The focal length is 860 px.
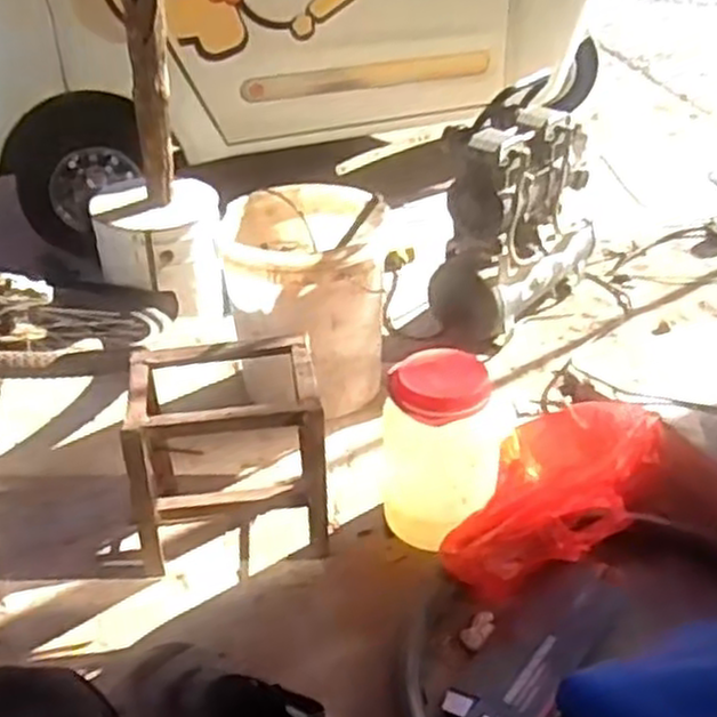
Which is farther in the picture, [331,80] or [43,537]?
[331,80]

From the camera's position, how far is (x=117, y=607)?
1251 mm

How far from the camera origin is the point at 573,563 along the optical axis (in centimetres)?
122.6

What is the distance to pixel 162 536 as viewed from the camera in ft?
4.21

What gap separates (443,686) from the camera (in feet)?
3.52

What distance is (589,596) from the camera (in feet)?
3.87

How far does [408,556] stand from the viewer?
1253 millimetres

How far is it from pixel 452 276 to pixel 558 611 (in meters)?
0.73

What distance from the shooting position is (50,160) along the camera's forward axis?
2429 mm

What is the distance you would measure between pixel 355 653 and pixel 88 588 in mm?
427

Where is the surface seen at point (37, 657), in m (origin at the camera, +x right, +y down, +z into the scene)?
(-0.444, 0.412, 1.186)

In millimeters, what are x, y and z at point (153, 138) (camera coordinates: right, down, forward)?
(-450, -483, 1879)

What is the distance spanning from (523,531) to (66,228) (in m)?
1.83

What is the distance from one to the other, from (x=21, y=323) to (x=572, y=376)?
1.09 meters

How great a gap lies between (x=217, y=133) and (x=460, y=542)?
167.2 cm

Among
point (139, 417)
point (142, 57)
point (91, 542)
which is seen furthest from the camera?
point (142, 57)

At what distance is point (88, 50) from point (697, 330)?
65.86 inches

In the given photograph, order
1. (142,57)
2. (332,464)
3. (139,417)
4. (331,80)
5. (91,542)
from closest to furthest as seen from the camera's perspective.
(139,417)
(91,542)
(332,464)
(142,57)
(331,80)

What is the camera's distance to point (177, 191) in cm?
201.3

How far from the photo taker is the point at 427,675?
3.572 ft

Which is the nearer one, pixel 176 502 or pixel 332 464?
pixel 176 502

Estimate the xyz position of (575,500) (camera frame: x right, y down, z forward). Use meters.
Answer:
(0.311, 0.203, 1.229)

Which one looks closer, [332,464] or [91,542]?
[91,542]
